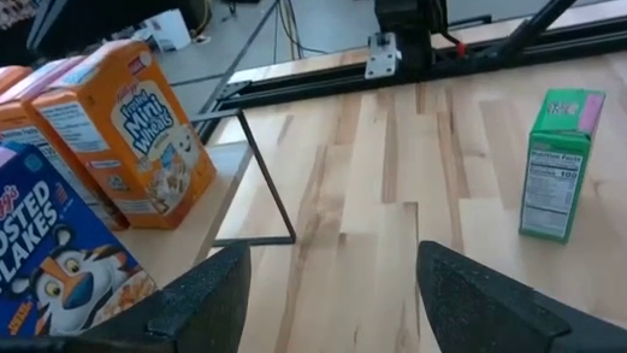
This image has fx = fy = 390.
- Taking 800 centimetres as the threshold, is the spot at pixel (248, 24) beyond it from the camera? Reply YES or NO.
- NO.
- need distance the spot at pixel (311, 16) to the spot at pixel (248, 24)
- approx 68.1 centimetres
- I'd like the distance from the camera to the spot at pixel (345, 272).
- Maybe 40.6 centimetres.
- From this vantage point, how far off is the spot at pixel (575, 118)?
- Around 31.1 centimetres.
